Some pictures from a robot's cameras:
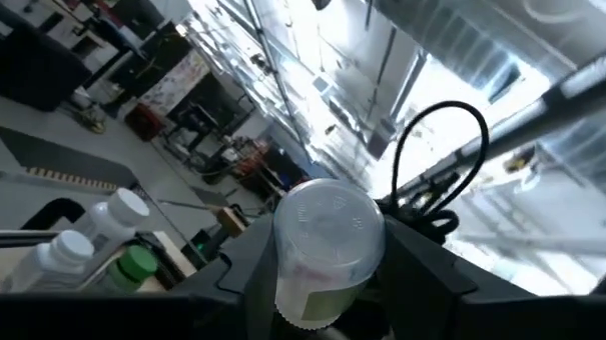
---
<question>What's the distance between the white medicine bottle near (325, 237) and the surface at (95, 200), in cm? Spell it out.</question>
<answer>Two hundred ninety-one centimetres.</answer>
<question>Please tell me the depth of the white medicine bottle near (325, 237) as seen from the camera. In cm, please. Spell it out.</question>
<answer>Nine centimetres.</answer>
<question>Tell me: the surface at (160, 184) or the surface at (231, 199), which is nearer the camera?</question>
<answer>The surface at (160, 184).</answer>
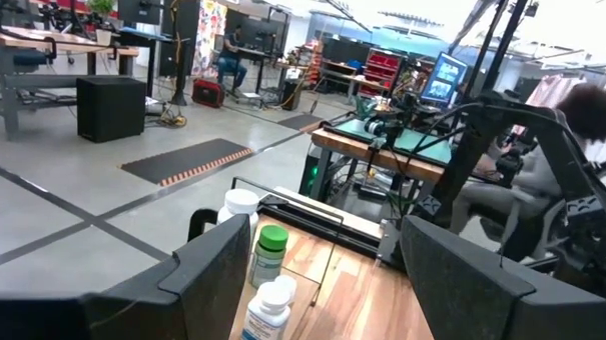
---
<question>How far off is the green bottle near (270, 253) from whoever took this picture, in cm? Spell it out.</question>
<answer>Forty-nine centimetres.</answer>
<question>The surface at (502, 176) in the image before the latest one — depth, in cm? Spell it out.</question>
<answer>Three hundred forty-five centimetres.</answer>
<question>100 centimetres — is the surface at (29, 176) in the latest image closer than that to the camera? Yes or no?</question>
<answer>No.</answer>
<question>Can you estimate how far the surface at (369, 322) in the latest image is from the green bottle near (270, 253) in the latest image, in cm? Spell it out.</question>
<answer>Twenty-two centimetres.</answer>
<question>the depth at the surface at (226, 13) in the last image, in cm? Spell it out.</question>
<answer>Five hundred nineteen centimetres.</answer>
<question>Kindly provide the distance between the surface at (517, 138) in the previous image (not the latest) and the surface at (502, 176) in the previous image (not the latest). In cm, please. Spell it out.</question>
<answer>One hundred eighty-one centimetres.</answer>
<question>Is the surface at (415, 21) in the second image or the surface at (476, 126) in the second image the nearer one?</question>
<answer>The surface at (476, 126) in the second image.</answer>
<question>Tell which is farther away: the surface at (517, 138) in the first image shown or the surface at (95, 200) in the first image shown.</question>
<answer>The surface at (95, 200) in the first image shown.</answer>
